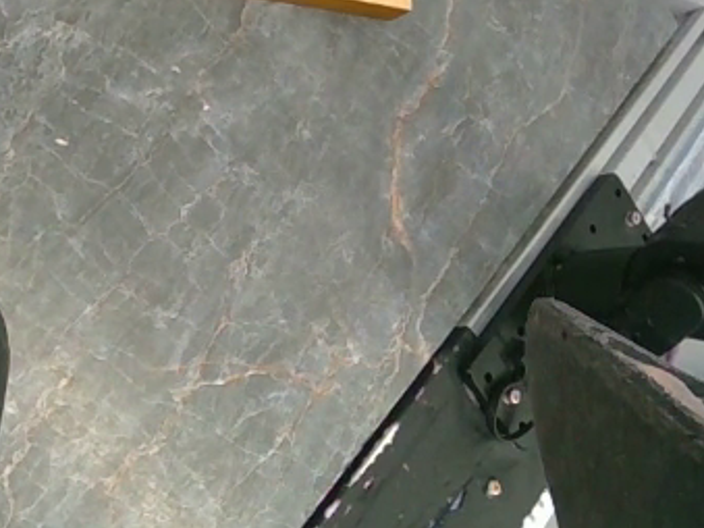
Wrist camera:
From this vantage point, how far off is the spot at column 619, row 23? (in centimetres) Approximately 66.9 centimetres
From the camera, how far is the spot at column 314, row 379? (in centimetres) Approximately 47.6 centimetres
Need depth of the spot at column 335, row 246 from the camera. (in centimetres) Approximately 49.2 centimetres
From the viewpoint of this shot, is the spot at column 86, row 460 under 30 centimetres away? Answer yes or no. No
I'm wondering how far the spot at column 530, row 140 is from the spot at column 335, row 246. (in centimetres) Approximately 17.8 centimetres
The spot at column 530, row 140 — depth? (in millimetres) Approximately 596 millimetres
